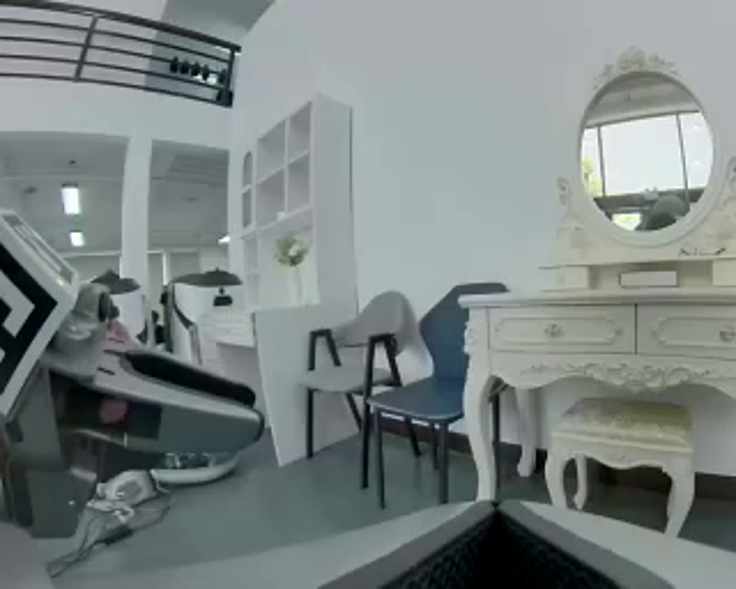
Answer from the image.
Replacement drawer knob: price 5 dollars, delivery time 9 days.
Check whether the distance from the camera to the point at (x=251, y=362) is below 20 ft.
Answer:
yes
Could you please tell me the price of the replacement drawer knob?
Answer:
The replacement drawer knob costs 5 dollars.
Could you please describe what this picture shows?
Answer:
A bright room with white walls holds an ornate white dressing table, two chairs, a tall white shelf unit and some robotic-looking equipment on the left.
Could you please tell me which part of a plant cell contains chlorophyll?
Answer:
Chlorophyll is found in the chloroplasts.
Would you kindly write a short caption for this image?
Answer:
A vintage-style vanity shares a white-walled room with modern chairs and machinery.
Depth estimate for the table located at (x=663, y=334), please.
Answer:
1.8 ft
How far are the point at (x=500, y=5) and the table located at (x=663, y=334) from each other?
Answer:
5.2 ft
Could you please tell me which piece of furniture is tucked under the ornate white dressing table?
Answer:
A cushioned stool
